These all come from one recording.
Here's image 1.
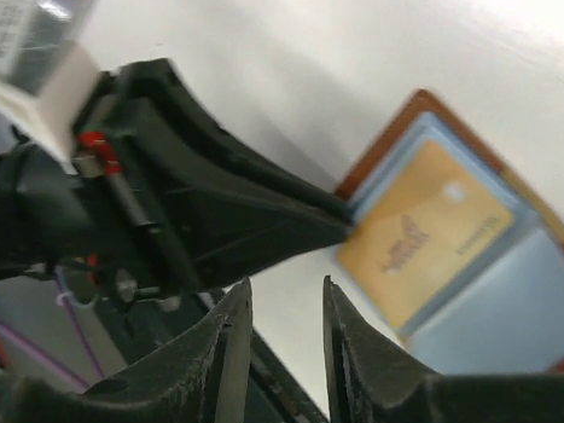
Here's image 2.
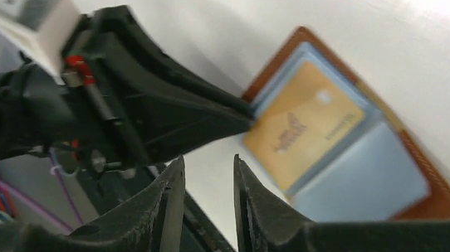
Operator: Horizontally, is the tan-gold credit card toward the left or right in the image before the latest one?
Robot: Right
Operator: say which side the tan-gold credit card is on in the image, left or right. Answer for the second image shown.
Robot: Right
